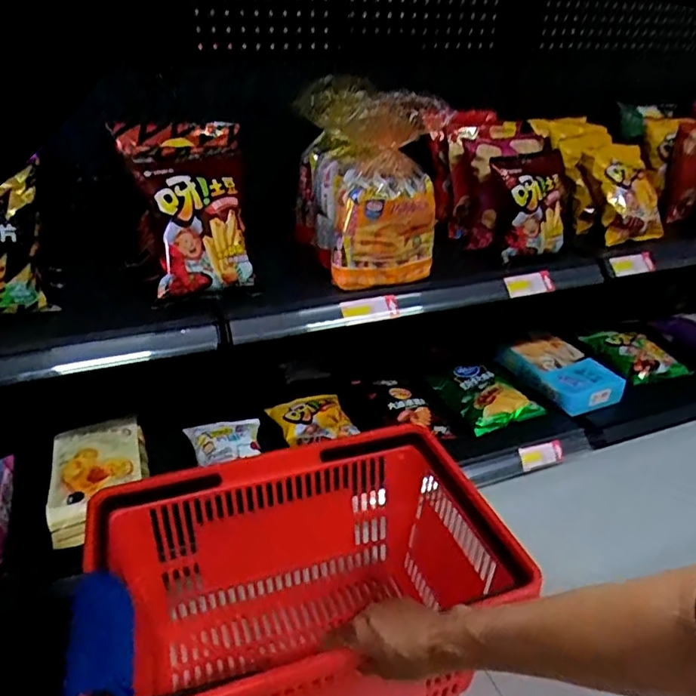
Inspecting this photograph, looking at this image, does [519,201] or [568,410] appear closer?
[519,201]

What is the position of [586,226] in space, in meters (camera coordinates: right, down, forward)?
(0.445, -0.226, 1.083)

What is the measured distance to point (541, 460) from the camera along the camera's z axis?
1.088 metres

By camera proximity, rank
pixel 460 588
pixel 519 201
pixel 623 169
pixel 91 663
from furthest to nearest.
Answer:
pixel 623 169 → pixel 519 201 → pixel 460 588 → pixel 91 663

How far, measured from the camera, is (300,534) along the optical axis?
0.887 m

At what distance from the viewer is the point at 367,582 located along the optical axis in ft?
3.034

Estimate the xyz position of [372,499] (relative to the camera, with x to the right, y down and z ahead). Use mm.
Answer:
(39, 242, 931)

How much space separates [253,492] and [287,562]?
0.150 metres

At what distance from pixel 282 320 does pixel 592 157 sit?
62.3 centimetres

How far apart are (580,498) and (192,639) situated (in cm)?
71.9

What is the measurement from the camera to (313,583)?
916 millimetres

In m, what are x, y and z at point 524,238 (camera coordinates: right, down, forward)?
(0.293, -0.181, 0.968)

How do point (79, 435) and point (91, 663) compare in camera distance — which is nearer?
point (91, 663)

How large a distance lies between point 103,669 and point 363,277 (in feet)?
1.990

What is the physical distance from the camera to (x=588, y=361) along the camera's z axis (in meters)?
1.178

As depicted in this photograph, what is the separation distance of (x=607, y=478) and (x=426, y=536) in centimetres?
44.8

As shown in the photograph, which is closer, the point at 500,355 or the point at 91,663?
the point at 91,663

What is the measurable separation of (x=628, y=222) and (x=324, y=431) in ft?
2.130

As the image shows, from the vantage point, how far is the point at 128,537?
30.33 inches

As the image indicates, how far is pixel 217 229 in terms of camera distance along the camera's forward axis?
2.731 ft

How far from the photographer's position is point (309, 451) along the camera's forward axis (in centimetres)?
84.4

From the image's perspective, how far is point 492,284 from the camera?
0.948m

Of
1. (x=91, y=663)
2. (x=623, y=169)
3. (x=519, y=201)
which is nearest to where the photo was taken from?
(x=91, y=663)
